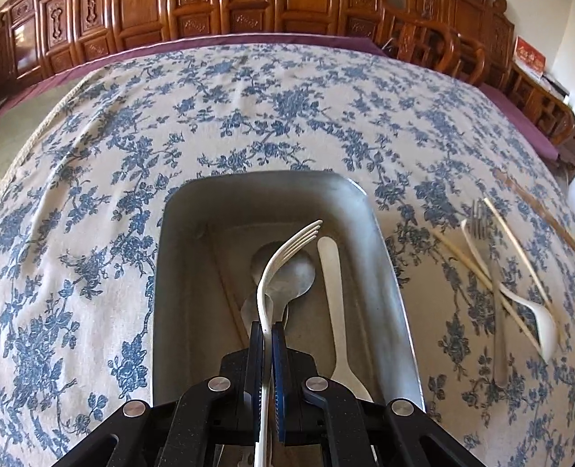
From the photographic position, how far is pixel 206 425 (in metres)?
0.056

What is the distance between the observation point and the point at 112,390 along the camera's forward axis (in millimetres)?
128

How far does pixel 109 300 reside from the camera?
164 millimetres

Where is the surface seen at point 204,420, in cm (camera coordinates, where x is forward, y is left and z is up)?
(5.7, 2.1, -4.8)

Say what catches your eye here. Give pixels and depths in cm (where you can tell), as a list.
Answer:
- metal fork (499, 330)
- cream utensil (335, 307): 17.0 cm
- grey metal tray (393, 298): 13.2 cm
- metal spoon (291, 271): 18.3 cm
- cream plastic fork (262, 295)
- cream cloth (90, 226): 19.8 cm

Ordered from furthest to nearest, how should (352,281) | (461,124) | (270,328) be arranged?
1. (461,124)
2. (352,281)
3. (270,328)

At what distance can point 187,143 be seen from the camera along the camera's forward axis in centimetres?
26.3

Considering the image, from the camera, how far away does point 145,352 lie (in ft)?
0.482

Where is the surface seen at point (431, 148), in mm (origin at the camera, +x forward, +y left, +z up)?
(305, -183, 112)

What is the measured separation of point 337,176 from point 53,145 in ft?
1.275

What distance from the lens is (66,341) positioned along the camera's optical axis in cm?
14.0

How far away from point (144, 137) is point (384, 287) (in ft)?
0.937

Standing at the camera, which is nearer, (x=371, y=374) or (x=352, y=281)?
(x=371, y=374)

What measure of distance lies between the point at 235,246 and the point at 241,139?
134mm

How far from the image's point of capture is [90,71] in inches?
29.48

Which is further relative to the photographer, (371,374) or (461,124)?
(461,124)

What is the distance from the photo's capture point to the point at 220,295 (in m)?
0.174

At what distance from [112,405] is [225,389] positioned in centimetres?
12.3
